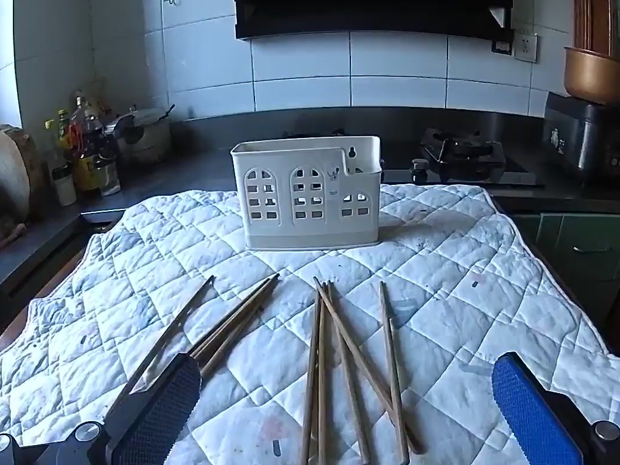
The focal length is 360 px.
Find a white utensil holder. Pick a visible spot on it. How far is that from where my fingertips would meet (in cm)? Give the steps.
Where the fingertips would meet: at (345, 355), depth ≈ 12.9 cm
White utensil holder: at (306, 193), depth ≈ 46.2 cm
Ahead = object depth - fingertip depth = 46.2 - 12.9 = 33.3 cm
Right of the fingertips ≈ -4.7 cm
Down from the fingertips ≈ -11.7 cm
Total distance = √(ahead² + right² + down²) = √(33.3² + (-4.7)² + (-11.7)²) = 35.6 cm
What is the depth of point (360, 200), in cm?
47.6
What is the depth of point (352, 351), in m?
0.325
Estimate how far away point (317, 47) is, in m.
1.045
